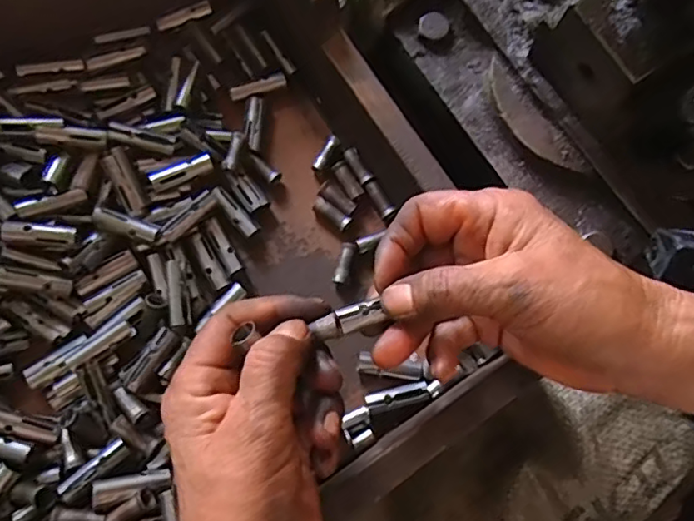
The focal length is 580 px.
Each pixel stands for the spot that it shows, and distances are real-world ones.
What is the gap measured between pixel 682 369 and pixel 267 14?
31.6cm

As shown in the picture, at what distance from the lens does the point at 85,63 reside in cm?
34.3

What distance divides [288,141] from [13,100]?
0.524 feet

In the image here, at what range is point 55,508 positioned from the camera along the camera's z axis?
0.28m

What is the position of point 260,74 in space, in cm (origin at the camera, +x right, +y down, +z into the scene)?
(-5.6, -12.0, 37.3)

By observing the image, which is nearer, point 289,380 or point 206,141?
point 289,380

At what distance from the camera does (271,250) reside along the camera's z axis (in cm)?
35.3

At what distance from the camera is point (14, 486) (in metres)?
0.29

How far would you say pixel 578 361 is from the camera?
235 mm

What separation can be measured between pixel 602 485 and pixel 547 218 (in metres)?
0.18

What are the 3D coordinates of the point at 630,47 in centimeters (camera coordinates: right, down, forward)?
(13.4, -10.1, 27.2)

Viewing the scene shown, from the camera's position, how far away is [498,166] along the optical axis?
1.130 feet

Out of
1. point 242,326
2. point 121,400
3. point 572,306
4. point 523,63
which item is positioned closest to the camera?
point 572,306

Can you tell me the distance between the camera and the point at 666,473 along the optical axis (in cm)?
33.5

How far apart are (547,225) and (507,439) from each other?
6.57 inches

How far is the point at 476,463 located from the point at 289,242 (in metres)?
0.17

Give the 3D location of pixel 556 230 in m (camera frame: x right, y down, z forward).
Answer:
(0.086, -0.013, 0.237)

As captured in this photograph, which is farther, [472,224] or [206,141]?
[206,141]

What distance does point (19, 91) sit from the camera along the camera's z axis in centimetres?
33.0

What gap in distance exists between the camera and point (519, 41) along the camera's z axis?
1.107 ft

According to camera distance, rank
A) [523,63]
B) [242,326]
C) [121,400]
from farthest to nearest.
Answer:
[523,63] > [121,400] > [242,326]

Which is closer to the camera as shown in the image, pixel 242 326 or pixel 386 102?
pixel 242 326

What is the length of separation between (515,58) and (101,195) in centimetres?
25.5
